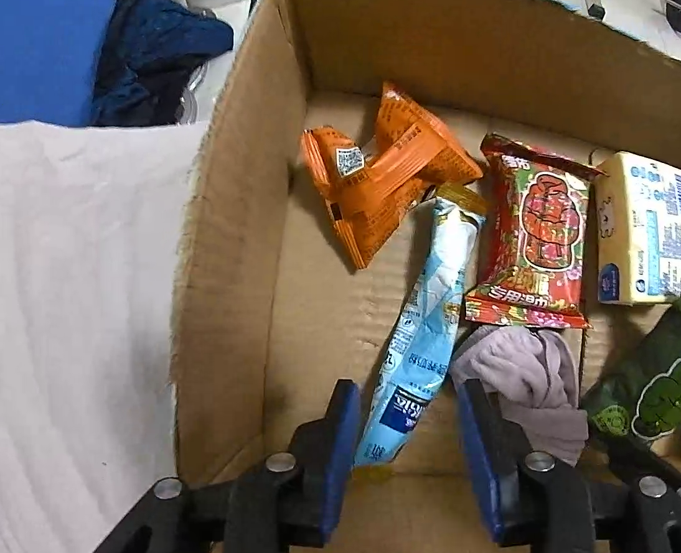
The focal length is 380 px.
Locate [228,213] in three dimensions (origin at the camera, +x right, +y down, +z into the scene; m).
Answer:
(-0.040, -0.022, 0.130)

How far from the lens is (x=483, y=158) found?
0.19 m

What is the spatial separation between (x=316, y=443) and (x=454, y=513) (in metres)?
0.10

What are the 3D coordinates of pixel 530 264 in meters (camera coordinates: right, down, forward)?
(0.090, -0.006, 0.167)

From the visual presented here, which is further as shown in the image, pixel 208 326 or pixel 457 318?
pixel 457 318

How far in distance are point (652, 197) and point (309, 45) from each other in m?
0.20

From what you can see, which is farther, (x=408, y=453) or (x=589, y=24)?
(x=408, y=453)

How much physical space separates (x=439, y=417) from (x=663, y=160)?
22.3 centimetres

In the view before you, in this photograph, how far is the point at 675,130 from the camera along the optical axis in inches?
5.85

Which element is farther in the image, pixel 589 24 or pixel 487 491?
pixel 589 24

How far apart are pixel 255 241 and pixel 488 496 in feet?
0.42

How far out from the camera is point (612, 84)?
0.460 ft

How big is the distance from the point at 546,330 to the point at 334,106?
0.17 metres

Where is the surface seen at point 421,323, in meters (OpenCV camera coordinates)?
(0.038, 0.022, 0.176)

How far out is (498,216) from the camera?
182mm

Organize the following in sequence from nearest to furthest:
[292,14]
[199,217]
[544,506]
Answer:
1. [544,506]
2. [199,217]
3. [292,14]

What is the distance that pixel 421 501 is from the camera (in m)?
0.15

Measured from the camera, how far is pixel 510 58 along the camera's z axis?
14.9 cm

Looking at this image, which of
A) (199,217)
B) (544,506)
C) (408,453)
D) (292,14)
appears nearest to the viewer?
(544,506)

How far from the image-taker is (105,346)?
0.652 ft

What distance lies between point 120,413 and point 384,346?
165mm

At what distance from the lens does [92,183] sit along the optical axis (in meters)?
0.21

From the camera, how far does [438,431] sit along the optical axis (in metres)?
0.18
